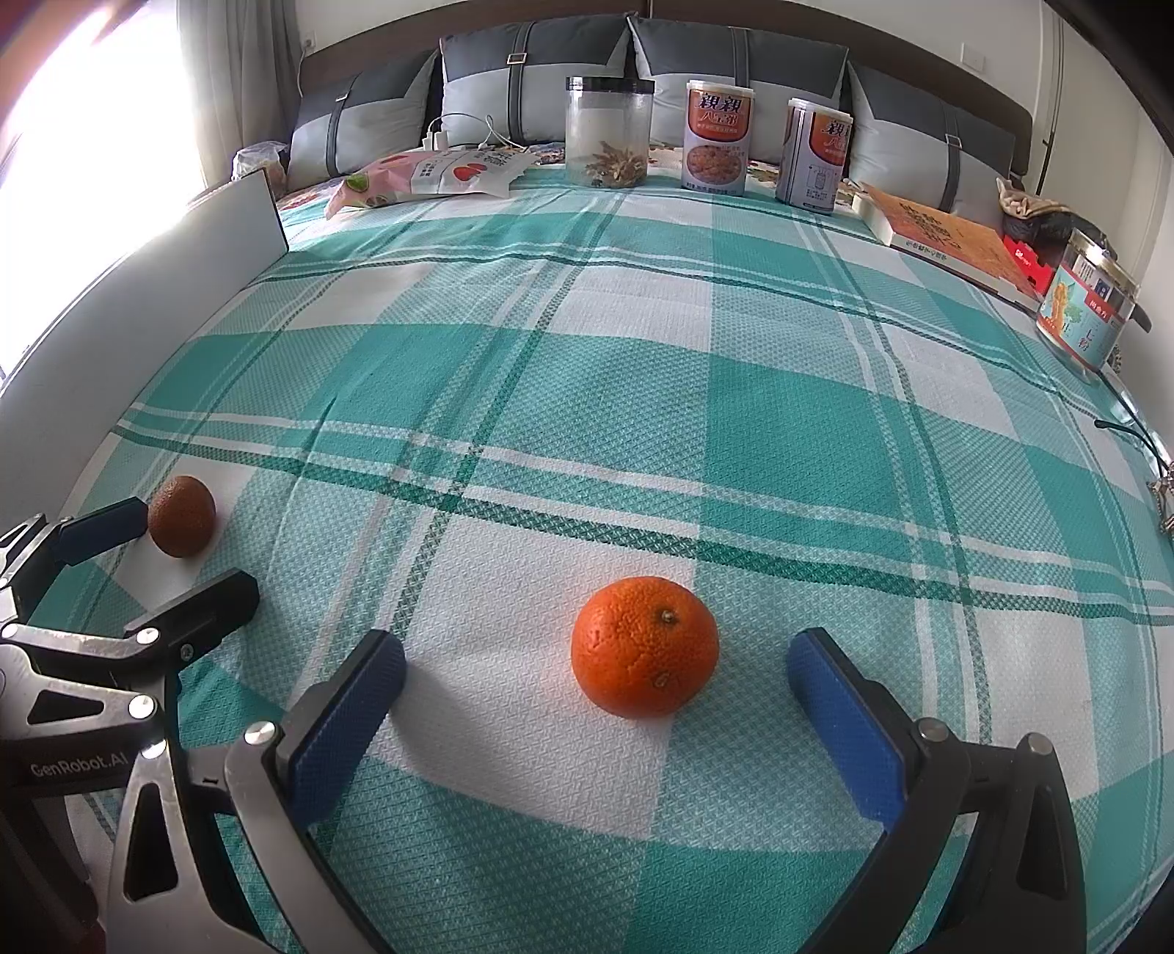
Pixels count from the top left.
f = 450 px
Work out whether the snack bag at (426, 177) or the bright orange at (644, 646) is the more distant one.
the snack bag

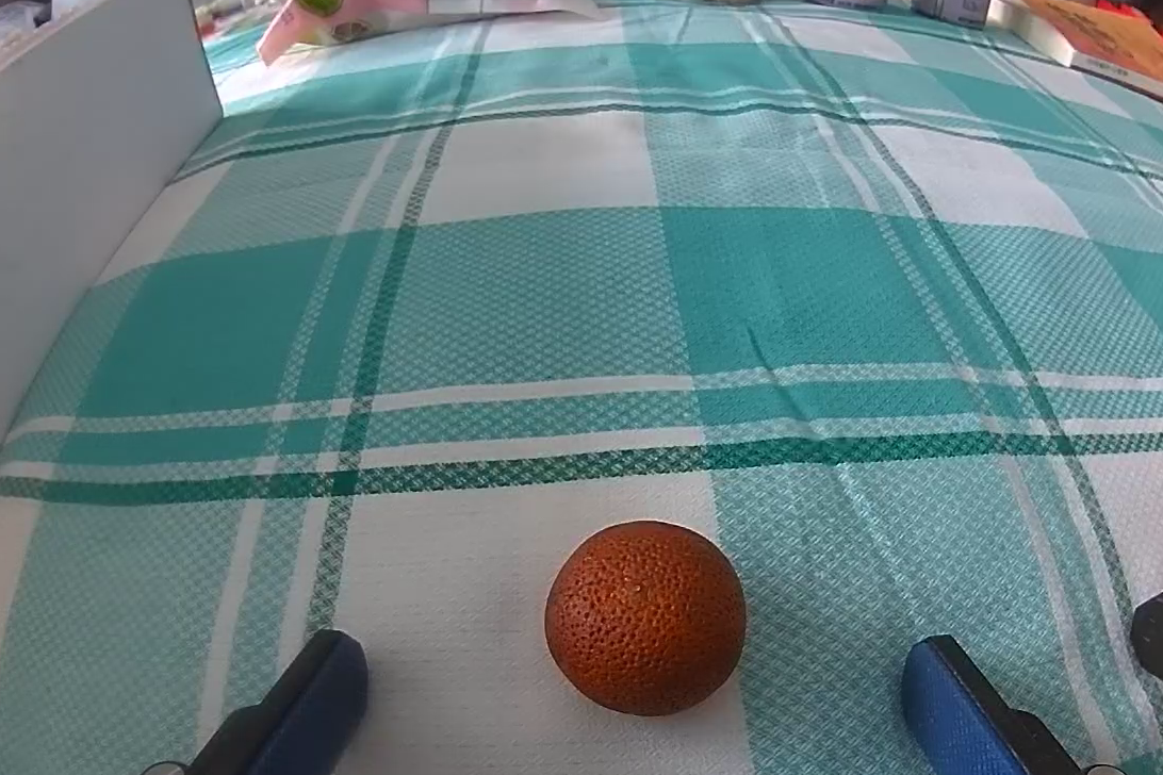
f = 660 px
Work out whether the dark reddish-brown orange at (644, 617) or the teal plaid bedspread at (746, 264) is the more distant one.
the teal plaid bedspread

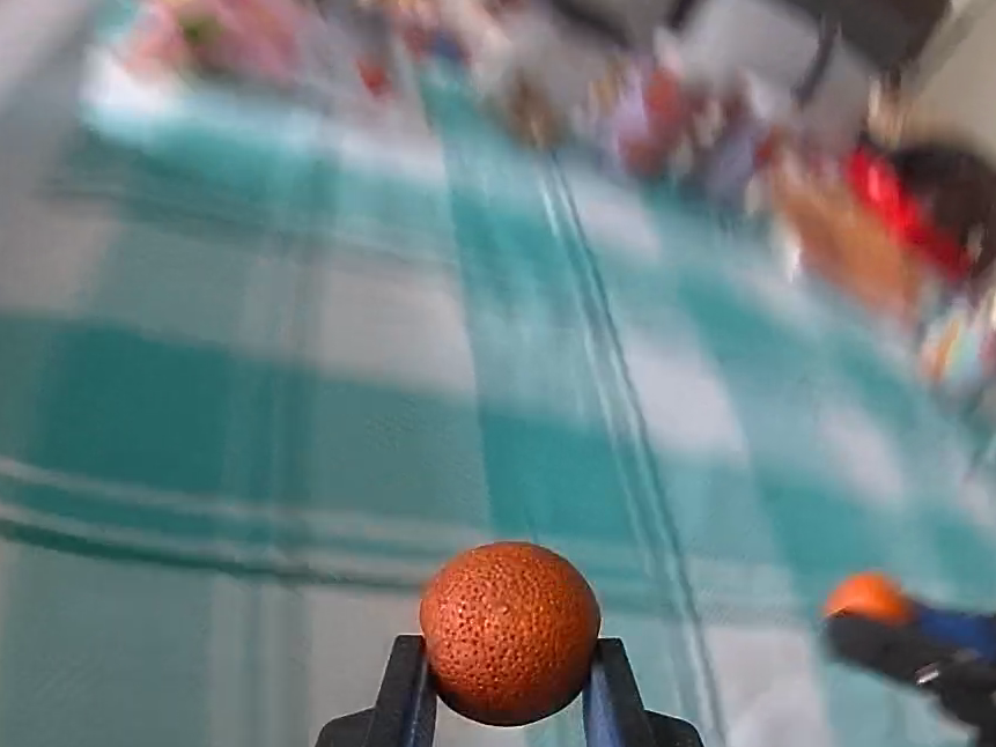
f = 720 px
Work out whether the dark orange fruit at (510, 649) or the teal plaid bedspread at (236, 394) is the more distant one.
the teal plaid bedspread

